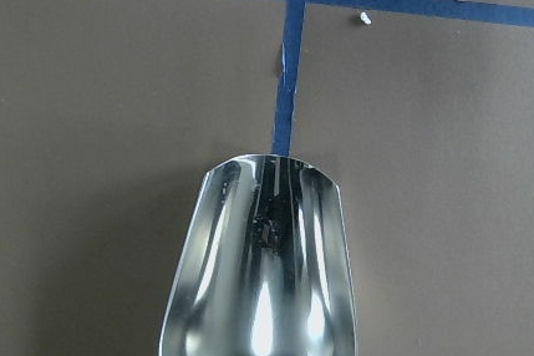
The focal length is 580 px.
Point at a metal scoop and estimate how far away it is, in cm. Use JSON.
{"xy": [258, 339], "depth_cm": 29.5}
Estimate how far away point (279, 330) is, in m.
0.30
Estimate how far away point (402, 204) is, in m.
0.32
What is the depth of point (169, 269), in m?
0.32
